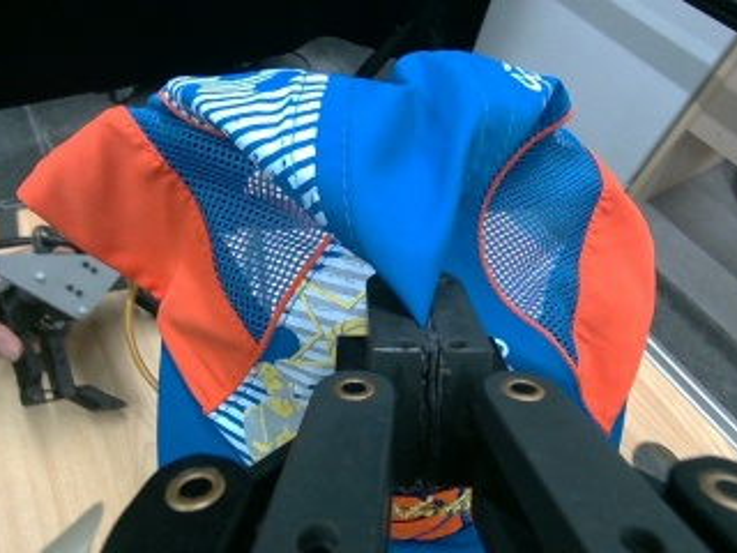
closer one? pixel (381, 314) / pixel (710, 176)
Pixel (381, 314)
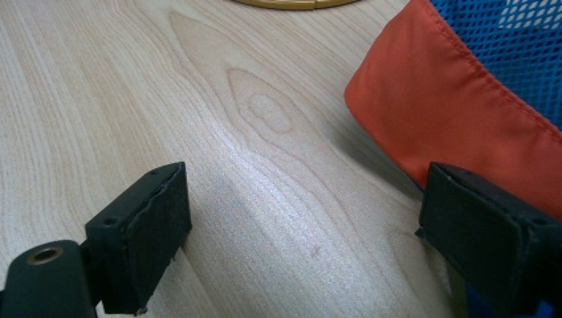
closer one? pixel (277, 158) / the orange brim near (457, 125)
The orange brim near (457, 125)
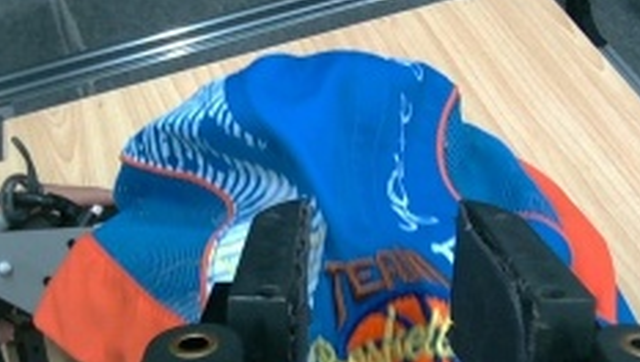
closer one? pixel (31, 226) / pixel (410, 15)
Pixel (31, 226)
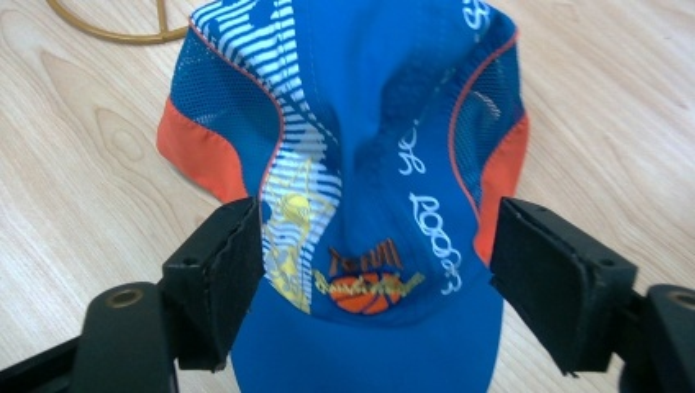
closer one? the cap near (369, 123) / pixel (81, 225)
The cap near (369, 123)
